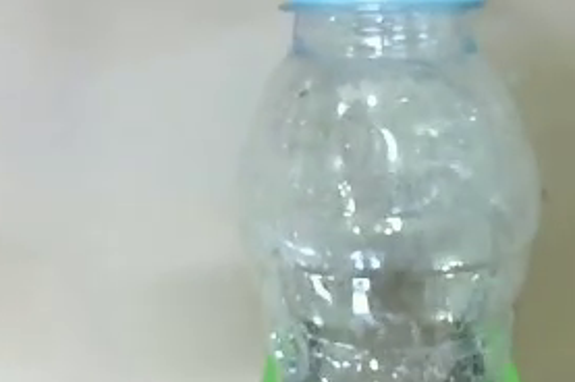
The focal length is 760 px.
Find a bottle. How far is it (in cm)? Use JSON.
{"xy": [389, 185], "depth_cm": 10.4}
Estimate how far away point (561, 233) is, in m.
0.15
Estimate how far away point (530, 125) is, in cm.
15.0
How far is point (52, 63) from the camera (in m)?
0.16
